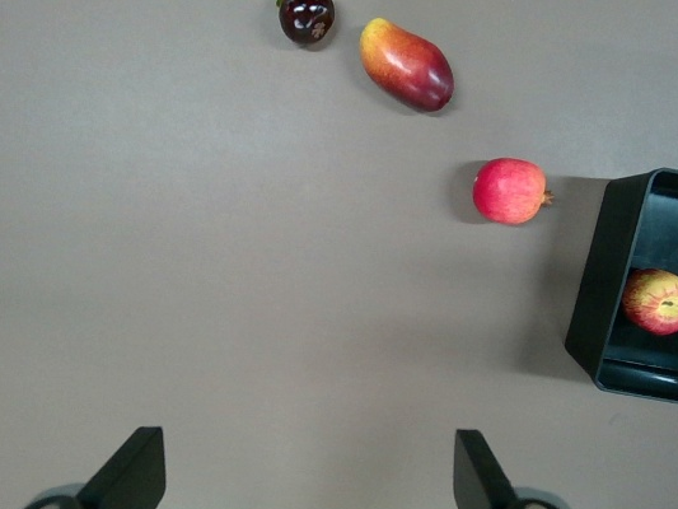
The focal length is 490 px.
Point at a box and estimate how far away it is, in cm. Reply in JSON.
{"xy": [668, 219], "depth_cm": 59.7}
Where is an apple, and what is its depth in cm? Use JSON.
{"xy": [659, 302], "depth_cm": 54.5}
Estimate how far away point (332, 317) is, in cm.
63.1
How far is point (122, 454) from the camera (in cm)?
13.0
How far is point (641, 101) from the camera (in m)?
0.575
